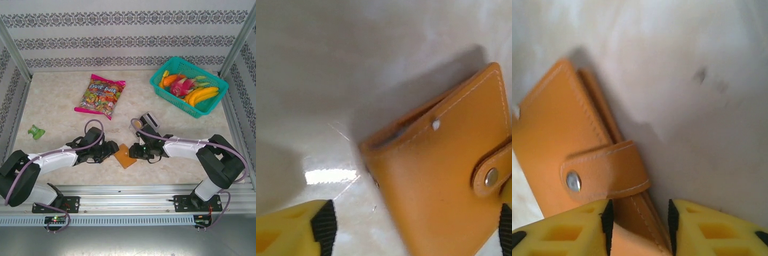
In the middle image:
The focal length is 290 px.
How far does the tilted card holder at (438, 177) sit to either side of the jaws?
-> Right 0.9 centimetres.
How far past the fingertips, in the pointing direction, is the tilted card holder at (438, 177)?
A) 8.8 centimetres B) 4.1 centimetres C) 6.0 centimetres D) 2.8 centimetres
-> D)
